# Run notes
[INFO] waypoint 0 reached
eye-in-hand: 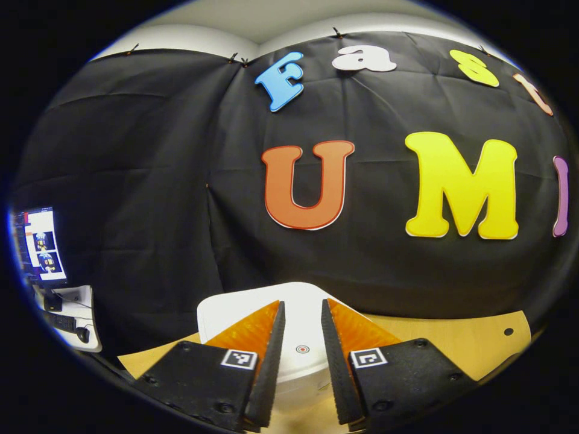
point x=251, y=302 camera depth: 25 centimeters
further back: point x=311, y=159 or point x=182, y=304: point x=182, y=304
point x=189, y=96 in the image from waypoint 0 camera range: 61 centimeters
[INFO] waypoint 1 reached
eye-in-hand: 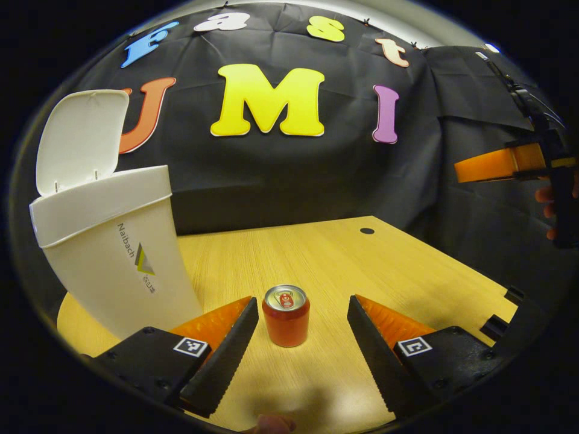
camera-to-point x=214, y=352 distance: 7 centimeters
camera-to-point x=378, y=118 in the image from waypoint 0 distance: 43 centimeters
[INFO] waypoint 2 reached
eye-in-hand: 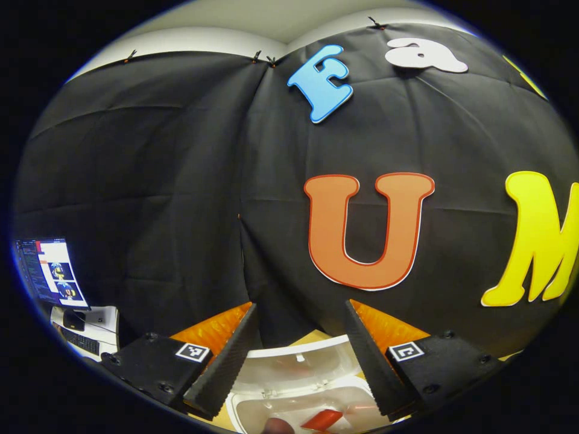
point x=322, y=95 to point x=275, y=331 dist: 93 centimeters
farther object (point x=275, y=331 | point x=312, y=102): point x=275, y=331
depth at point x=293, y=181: 52 centimeters
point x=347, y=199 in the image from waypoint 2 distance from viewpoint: 41 centimeters
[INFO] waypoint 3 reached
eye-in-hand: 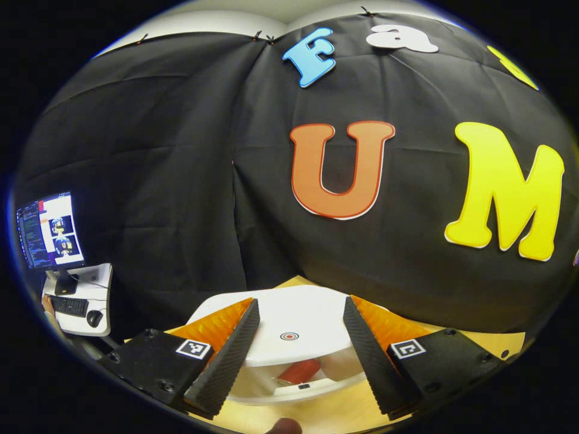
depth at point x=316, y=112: 48 centimeters
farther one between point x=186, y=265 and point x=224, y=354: point x=186, y=265
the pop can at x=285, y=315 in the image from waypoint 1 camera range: 19 centimeters
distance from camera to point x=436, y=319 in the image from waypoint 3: 34 centimeters
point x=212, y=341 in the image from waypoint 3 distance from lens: 8 centimeters
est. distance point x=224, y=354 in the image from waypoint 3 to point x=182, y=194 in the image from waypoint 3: 72 centimeters
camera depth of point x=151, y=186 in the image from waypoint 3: 58 centimeters
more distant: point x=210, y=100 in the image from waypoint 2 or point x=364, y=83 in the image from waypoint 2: point x=210, y=100 in the image from waypoint 2
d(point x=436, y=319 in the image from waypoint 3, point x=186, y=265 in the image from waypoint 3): 92 centimeters
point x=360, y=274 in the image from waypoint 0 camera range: 49 centimeters
